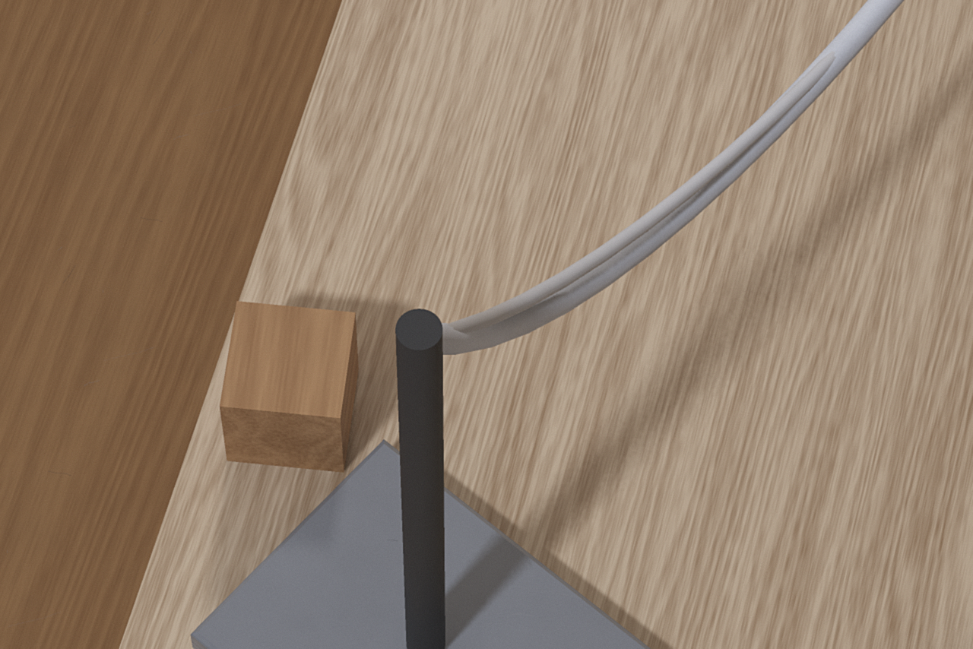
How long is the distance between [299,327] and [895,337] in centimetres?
21.5

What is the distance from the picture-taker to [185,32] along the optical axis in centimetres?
221.3

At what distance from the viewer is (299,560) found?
1122 millimetres

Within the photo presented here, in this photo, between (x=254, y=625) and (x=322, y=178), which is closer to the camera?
(x=254, y=625)

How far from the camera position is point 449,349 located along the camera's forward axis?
93.4 cm

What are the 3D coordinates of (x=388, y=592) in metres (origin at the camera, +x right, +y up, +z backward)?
(-0.033, -0.090, -1.116)

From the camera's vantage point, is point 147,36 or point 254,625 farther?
point 147,36

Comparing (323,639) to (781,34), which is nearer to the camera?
(323,639)

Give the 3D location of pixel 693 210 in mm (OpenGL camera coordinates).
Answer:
(65, 36, -1040)

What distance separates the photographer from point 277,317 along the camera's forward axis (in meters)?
1.137

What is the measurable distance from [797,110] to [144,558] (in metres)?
1.032

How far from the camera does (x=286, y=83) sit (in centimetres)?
219.4

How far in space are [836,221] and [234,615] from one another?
0.268m

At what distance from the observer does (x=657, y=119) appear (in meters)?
1.226

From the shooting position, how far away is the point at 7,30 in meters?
2.213

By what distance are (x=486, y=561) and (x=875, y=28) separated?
8.73 inches

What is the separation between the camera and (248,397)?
1.122m
